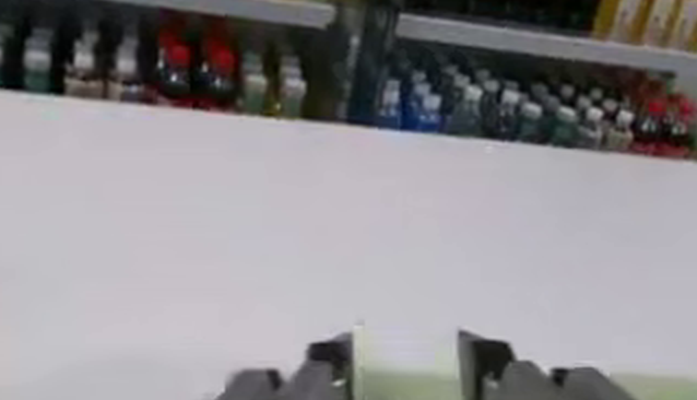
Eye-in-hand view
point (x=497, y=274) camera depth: 42cm.
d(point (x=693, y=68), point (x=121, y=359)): 143cm.
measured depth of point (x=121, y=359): 30cm.
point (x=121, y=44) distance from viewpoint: 130cm.
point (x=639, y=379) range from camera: 35cm.
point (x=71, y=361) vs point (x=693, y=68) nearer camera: Point (x=71, y=361).
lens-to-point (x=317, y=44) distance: 133cm.
